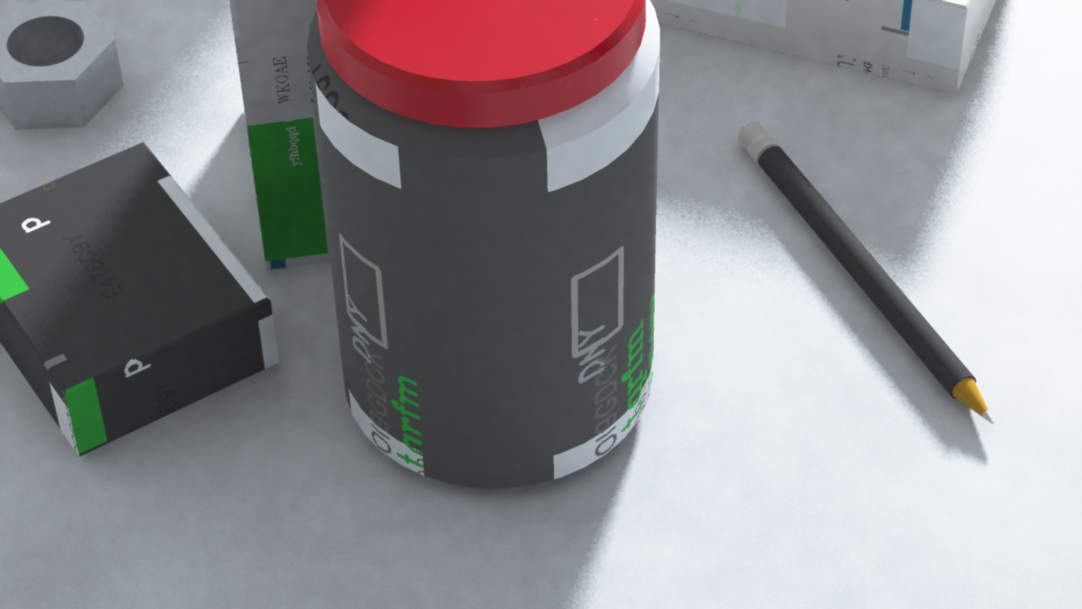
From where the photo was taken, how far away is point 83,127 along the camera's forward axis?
824 millimetres

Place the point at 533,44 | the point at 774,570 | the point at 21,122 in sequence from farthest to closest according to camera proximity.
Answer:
1. the point at 21,122
2. the point at 774,570
3. the point at 533,44

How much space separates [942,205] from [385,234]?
0.711 feet

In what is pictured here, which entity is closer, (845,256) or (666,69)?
(845,256)

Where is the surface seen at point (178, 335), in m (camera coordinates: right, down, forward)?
(-0.102, 0.009, 0.722)

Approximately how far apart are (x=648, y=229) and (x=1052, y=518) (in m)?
0.140

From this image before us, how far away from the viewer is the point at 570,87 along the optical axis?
2.023 feet

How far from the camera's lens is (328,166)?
0.657 m

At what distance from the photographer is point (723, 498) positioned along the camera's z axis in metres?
0.715

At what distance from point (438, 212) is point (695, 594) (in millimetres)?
133

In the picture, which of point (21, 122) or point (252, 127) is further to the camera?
point (21, 122)

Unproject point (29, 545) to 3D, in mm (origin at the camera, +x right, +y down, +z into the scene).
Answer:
(-140, 66, 708)

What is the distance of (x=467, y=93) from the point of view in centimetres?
61.0

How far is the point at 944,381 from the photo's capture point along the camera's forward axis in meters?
0.735

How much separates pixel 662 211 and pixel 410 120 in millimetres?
184

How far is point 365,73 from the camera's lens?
61.9 cm

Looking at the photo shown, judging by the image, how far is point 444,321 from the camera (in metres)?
0.664

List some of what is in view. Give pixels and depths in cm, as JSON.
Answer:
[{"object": "nut", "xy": [72, 73], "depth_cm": 81.1}]
